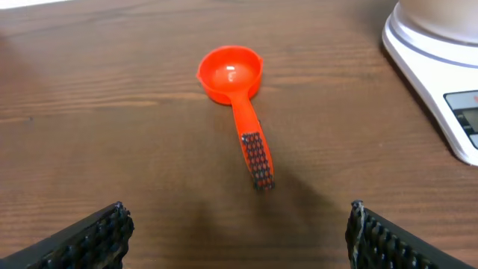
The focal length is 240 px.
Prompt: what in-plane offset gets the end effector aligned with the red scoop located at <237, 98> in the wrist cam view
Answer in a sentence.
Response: Before approaching the red scoop located at <237, 98>, the arm must first move 0.2 centimetres to the left and 0.4 centimetres up.

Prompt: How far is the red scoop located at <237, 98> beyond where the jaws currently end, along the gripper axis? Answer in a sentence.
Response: Along the tool axis, the red scoop located at <237, 98> sits beyond the tool tip by 14.6 centimetres.

